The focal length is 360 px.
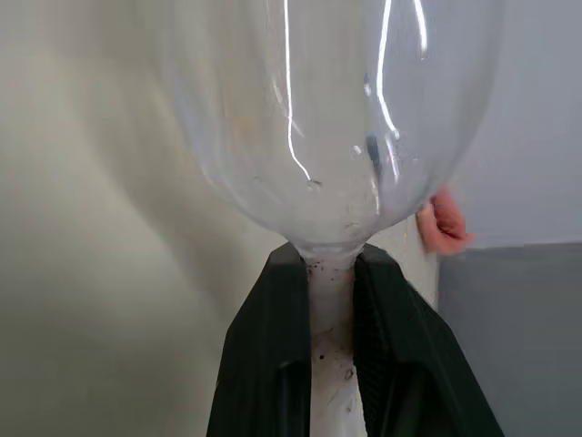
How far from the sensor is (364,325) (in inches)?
2.86

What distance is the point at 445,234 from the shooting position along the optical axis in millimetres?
513

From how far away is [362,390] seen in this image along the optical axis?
0.243 ft

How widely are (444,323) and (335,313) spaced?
23 mm

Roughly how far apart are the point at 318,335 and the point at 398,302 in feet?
0.069

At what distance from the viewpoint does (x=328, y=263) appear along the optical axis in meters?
0.080

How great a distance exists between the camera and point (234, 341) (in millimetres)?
63

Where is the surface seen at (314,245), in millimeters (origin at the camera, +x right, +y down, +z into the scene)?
(7, 6, 82)

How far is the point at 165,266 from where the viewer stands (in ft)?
0.309

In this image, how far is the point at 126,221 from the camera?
3.55 inches

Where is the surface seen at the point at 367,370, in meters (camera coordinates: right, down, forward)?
(0.017, 0.030, 0.070)

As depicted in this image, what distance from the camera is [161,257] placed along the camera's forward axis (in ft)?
0.309

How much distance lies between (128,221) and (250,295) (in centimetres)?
4.1

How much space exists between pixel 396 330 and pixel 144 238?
0.212 ft

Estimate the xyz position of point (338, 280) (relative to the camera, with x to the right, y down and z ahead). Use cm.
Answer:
(1.2, 1.4, 8.0)

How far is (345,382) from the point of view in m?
0.082
